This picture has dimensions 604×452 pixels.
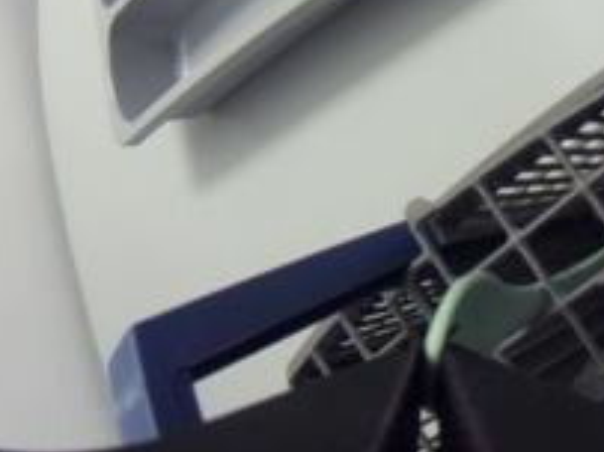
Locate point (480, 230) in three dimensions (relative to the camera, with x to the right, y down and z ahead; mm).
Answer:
(41, 1, 153)

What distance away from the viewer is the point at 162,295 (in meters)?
0.520

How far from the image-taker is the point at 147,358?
10.6 centimetres

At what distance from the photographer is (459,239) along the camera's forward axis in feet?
0.502

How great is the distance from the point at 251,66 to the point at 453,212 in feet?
0.811

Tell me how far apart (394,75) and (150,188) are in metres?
0.255

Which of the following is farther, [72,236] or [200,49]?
[72,236]

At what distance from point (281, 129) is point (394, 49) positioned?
3.73 inches

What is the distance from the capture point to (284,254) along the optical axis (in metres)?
0.402

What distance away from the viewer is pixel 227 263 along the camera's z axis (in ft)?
1.464

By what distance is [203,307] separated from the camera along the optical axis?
0.118 m

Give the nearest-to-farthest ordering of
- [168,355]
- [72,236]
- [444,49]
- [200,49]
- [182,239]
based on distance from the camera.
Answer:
1. [168,355]
2. [444,49]
3. [200,49]
4. [182,239]
5. [72,236]

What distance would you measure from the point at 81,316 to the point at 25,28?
0.330 metres

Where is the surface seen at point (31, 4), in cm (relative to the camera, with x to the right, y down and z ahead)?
(-32.8, -25.0, 72.2)

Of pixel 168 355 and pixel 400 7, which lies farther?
pixel 400 7

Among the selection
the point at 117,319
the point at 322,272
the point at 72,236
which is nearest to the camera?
the point at 322,272

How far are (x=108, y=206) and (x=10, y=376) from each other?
0.195m

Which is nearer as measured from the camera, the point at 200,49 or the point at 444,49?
the point at 444,49

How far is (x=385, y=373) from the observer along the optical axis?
0.087 metres

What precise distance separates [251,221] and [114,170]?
0.627 feet

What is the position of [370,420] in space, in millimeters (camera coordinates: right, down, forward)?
(7, 21, 69)

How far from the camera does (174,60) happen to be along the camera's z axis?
17.89 inches

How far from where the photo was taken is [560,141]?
141 mm
